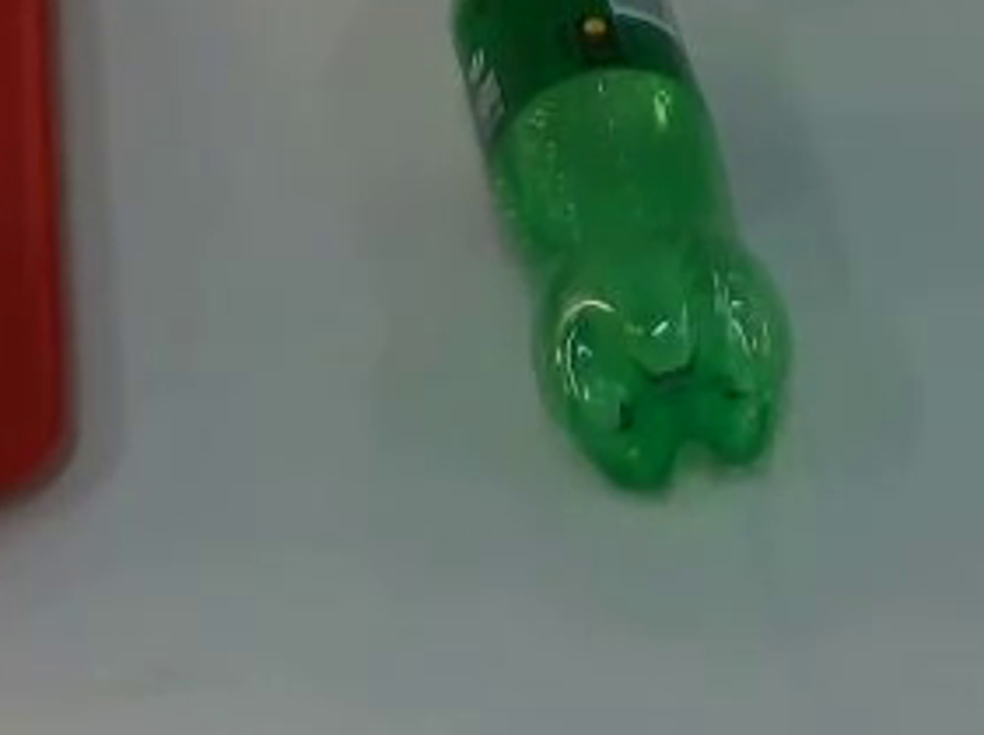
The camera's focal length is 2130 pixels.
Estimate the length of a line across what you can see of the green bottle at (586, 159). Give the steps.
Real size ≈ 5.8 cm
Edge pixels: (490, 184), (711, 128)
Size in pixels = √((711 - 490)² + (184 - 128)²) = 228 px
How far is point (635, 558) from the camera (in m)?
0.506
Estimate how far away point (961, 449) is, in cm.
52.4
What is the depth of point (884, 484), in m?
0.517
